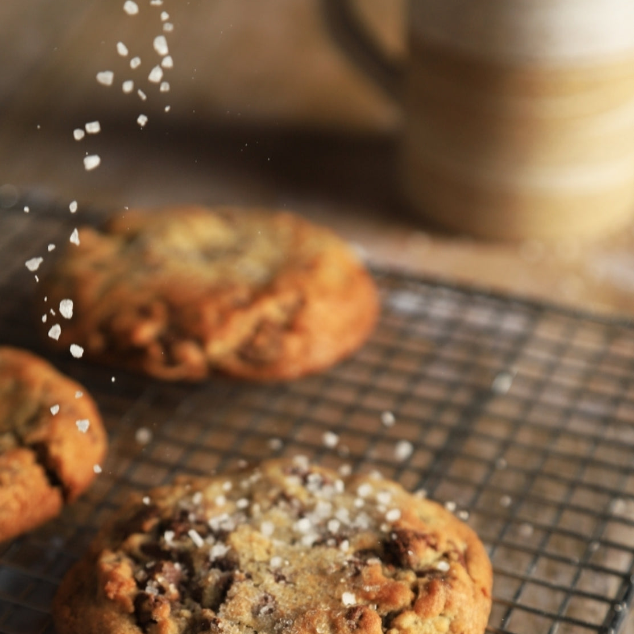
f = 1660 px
Let me know the depth of the cookie with sea salt on top at (280, 603).
A: 0.35 m
B: 0.19 m
C: 1.17 m
D: 0.64 m
Answer: A
Looking at this photo, what's the depth of the spot at pixel (527, 415)?
A: 0.45 m
B: 0.74 m
C: 1.21 m
Answer: A
i need the depth for the spot at pixel (57, 543)
A: 0.27 m
B: 0.41 m
C: 0.18 m
D: 0.62 m
Answer: B
Compute the depth of the spot at pixel (169, 333) in camera coordinates.
A: 0.45 m
B: 0.21 m
Answer: A
how far between the cookie with sea salt on top at (280, 603) and the spot at pixel (527, 415)
A: 0.13 m
B: 0.23 m
Answer: A
How far back from the lens is the spot at pixel (542, 400)?
A: 0.46 m
B: 0.84 m
Answer: A
